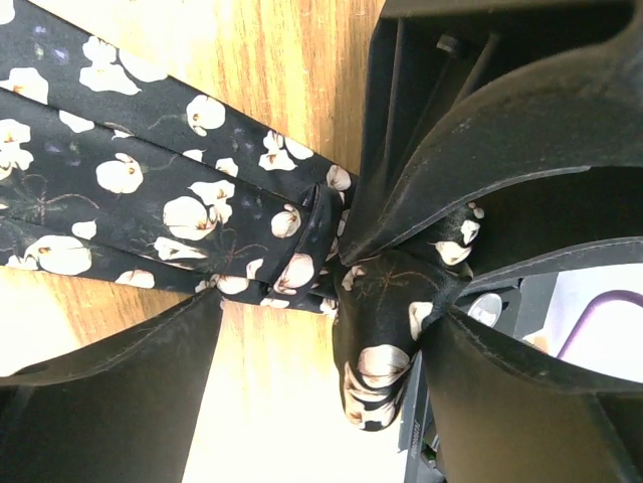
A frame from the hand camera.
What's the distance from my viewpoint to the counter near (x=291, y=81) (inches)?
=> about 5 in
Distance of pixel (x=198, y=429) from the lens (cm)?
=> about 17 cm
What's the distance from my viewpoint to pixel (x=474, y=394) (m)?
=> about 0.08 m
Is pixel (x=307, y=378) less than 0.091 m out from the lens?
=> no
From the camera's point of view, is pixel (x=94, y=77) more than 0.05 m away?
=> yes
